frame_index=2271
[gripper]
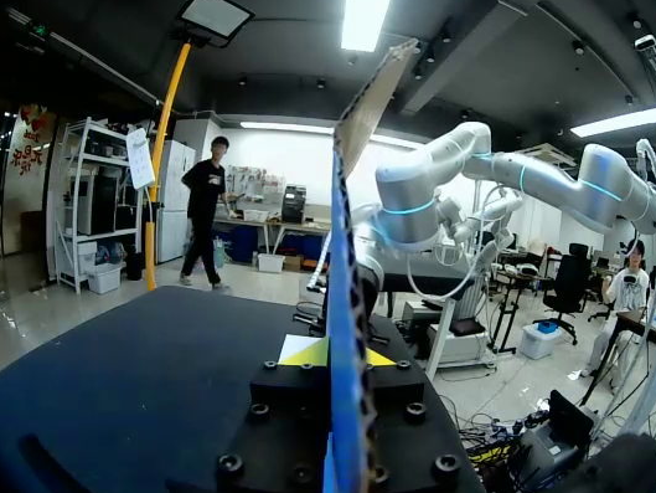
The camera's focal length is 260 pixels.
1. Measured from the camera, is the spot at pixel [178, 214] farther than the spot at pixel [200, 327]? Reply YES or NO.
YES
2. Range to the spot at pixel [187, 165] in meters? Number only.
3.95
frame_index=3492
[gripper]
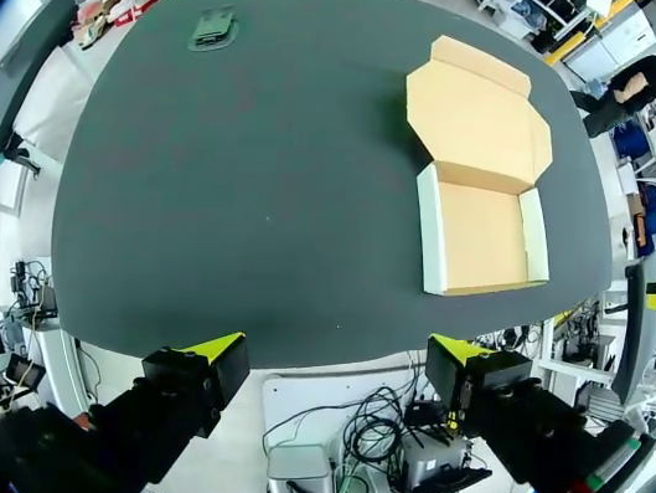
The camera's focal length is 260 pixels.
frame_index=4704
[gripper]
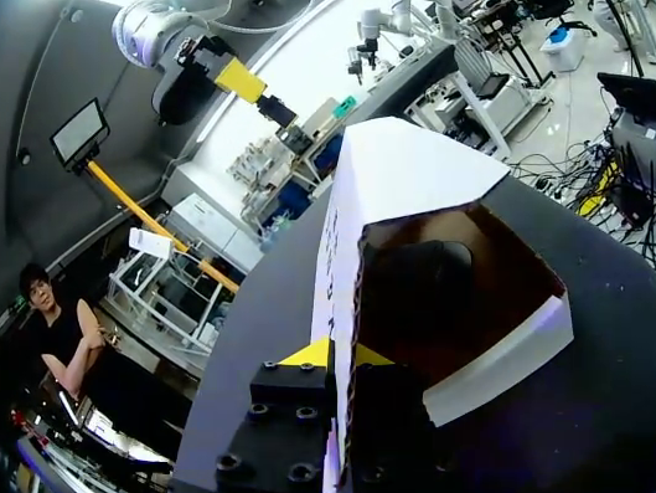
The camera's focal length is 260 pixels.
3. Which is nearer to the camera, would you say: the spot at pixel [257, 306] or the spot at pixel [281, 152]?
spot at pixel [257, 306]
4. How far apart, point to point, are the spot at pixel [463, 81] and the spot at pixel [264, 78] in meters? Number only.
4.15
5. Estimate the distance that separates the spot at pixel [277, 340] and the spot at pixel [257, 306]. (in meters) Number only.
0.20
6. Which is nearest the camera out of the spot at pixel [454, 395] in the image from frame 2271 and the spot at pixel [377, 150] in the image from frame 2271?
spot at pixel [454, 395] in the image from frame 2271
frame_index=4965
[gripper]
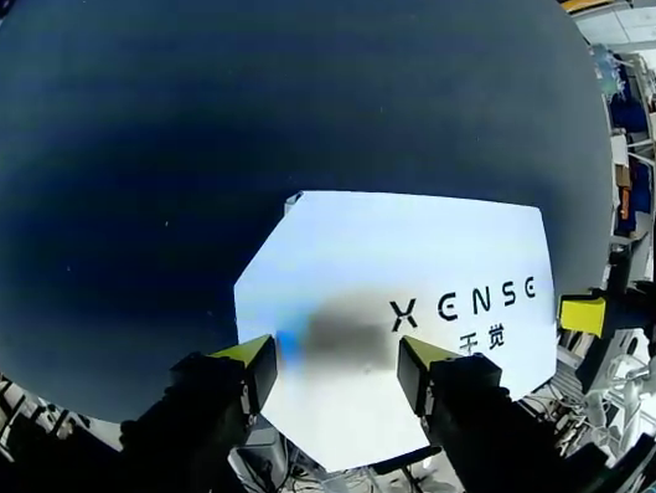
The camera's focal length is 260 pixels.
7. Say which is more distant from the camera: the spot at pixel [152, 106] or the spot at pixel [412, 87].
spot at pixel [412, 87]
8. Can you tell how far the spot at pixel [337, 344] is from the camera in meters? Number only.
0.11
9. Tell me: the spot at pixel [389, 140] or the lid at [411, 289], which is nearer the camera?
lid at [411, 289]
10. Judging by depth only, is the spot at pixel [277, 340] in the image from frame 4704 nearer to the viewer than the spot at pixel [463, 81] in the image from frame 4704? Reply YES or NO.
YES
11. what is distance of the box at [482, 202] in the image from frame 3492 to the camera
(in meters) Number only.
0.31
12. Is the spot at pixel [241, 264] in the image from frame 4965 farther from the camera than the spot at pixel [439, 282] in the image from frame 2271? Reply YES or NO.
NO
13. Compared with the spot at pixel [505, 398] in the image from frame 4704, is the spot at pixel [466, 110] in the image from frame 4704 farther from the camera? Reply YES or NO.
YES
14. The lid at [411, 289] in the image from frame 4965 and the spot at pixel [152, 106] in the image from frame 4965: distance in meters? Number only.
0.19
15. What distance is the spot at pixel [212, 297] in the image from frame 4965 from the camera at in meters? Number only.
0.15
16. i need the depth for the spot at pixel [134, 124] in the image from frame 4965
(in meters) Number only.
0.12
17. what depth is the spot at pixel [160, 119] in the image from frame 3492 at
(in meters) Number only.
0.27
